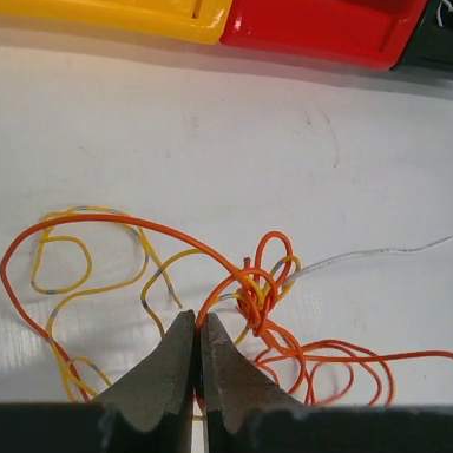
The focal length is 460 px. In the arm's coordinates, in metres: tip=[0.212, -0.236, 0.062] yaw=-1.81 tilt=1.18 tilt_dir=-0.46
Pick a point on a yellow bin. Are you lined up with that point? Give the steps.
Yellow bin: at (184, 8)
Going straight down, the gripper lands at: (137, 341)
Offset right in the image: about 0.002 m
Offset up in the image: about 0.138 m
Image right, in the arm's axes = (cos(yaw), sin(yaw)) = (cos(-1.81), sin(-1.81)) = (-0.237, -0.972)
Image up, in the arm's axes = (-sin(yaw), cos(yaw)) = (0.972, -0.237)
Move = offset right * image right + offset up * image up = 0.002 * (-0.237, -0.972) + 0.138 * (0.972, -0.237) = (0.134, -0.035) m
New position = tip + move = (0.212, -0.236) + (0.134, -0.035) = (0.346, -0.271) m
Distance to move = sqrt(0.134^2 + (-0.035)^2) = 0.138 m
Lined up (within 0.02 m)? 0.138 >= 0.02, so no
